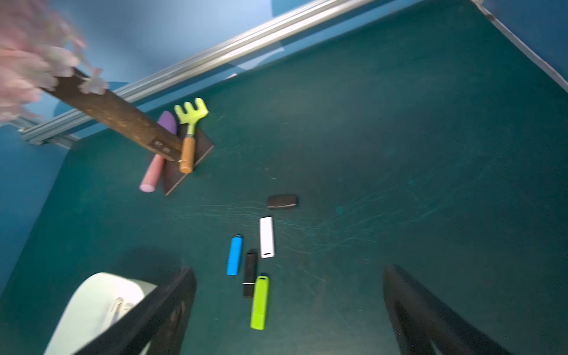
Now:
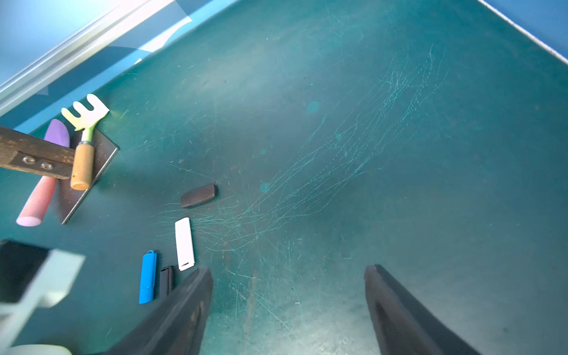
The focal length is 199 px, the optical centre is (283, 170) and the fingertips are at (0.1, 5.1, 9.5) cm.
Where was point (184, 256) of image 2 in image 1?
[266, 247]
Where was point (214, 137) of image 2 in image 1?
[297, 156]
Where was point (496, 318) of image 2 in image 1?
out of view
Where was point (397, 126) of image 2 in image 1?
[468, 187]
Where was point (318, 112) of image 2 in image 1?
[394, 157]
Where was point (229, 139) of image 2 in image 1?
[310, 161]
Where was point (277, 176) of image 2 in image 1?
[351, 203]
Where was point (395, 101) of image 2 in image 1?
[469, 165]
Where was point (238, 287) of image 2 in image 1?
[310, 284]
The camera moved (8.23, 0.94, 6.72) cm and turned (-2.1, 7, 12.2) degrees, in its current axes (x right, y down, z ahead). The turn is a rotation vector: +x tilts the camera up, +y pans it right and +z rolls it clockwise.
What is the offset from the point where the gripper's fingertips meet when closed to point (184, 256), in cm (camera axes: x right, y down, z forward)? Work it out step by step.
Same point in image 1: (266, 247)
Lens distortion: small
Without the rotation = (266, 247) rotated by (2.1, -7, -12.2) degrees = (258, 244)
Shift in x = 258 - 184 = 74 px
Pixels from centre = 258 - 283 = -25 px
Depth = (focal length · move right - pixels from centre · move ahead) / shift = (199 · 8.23 - (-25) · 6.72) / 74 = (1637.77 - (-168)) / 74 = 1805.77 / 74 = 24.4 cm
Right of the camera ≈ -12.1 cm
Down from the camera ≈ 9.9 cm
From the fingertips = (right, down, depth) - fingertips = (-12.1, 9.9, 24.4) - (0.1, 5.1, 9.5) = (-12.2, 4.8, 14.9) cm
Between the fingers? no
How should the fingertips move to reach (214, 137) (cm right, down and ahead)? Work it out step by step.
Same point in image 1: (297, 156)
Lens distortion: small
Without the rotation = (297, 156) rotated by (2.1, -7, -12.2) degrees = (269, 149)
Shift in x = 269 - 214 = 55 px
Pixels from centre = 269 - 283 = -14 px
Depth = (focal length · move right - pixels from centre · move ahead) / shift = (199 · 8.23 - (-14) · 6.72) / 55 = (1637.77 - (-94.08)) / 55 = 1731.85 / 55 = 31.5 cm
Right of the camera ≈ -10.8 cm
Down from the camera ≈ -4.8 cm
From the fingertips = (right, down, depth) - fingertips = (-10.8, -4.8, 31.5) - (0.1, 5.1, 9.5) = (-10.9, -9.9, 22.0) cm
Between the fingers? no
